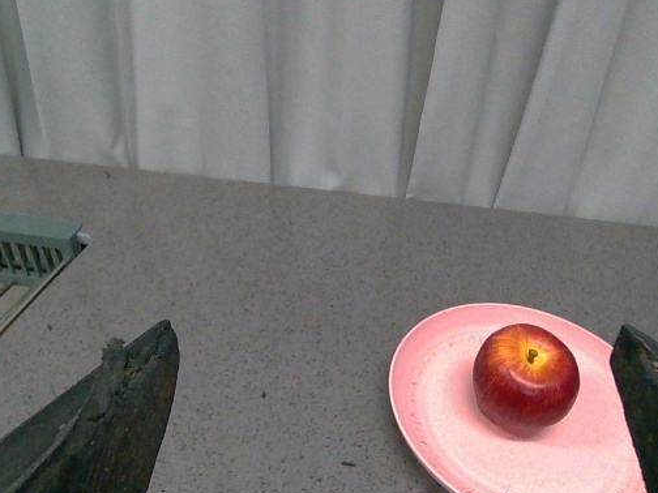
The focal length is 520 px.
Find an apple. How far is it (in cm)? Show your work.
Location: (528, 381)
Edge pixels: (526, 324), (526, 433)
Size in pixels = 433 - 324 = 109 px
Physical size ~ 8.4 cm
Distance = focal length * physical size / size in pixels = 520 * 8.4 / 109 = 40.1 cm
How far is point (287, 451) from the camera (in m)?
0.401
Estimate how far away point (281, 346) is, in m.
0.498
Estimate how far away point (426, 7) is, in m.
0.633
